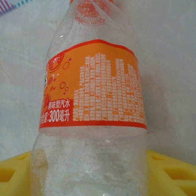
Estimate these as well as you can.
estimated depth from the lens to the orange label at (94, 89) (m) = 0.072
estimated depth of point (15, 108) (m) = 0.203
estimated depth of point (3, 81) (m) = 0.231
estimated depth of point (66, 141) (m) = 0.068
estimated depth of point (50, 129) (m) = 0.072
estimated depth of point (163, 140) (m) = 0.099
